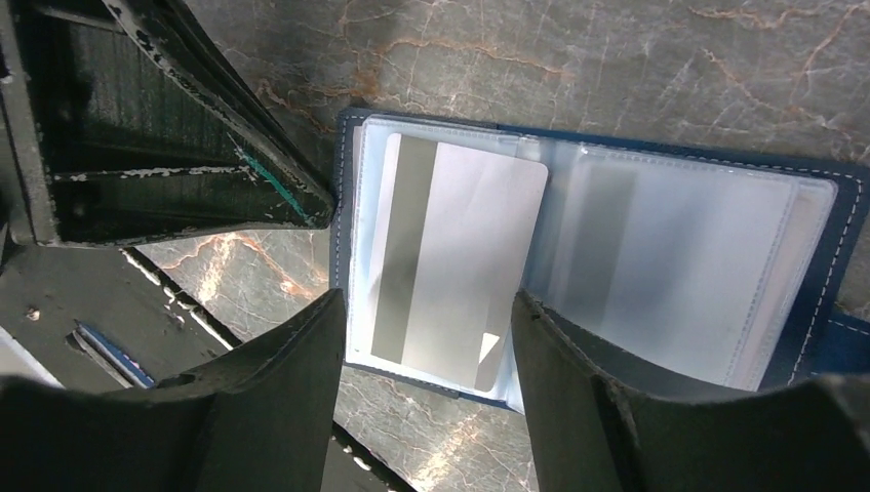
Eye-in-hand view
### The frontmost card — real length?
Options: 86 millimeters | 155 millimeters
86 millimeters

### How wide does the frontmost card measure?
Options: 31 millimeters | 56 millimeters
56 millimeters

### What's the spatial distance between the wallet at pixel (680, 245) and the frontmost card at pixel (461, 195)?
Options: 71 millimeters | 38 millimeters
71 millimeters

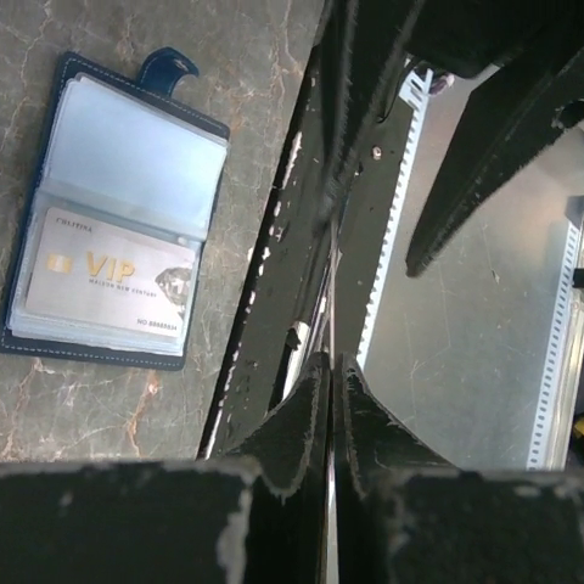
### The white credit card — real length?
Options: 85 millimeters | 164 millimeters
85 millimeters

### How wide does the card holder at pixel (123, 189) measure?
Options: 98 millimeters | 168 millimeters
98 millimeters

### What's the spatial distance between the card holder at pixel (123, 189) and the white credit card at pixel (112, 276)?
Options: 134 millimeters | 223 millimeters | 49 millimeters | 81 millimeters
49 millimeters

